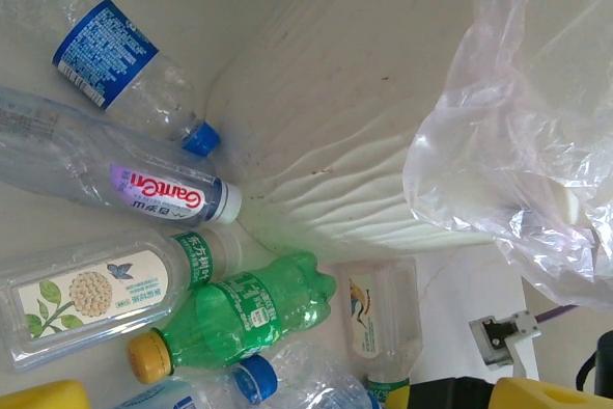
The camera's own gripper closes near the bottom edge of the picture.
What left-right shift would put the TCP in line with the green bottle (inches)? Relative to the jaws, the side-to-side position of the green bottle is 1.1 inches to the left.
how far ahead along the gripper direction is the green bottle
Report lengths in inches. Counting only the direction the gripper points, the green bottle is ahead of the jaw tips by 6.1 inches.
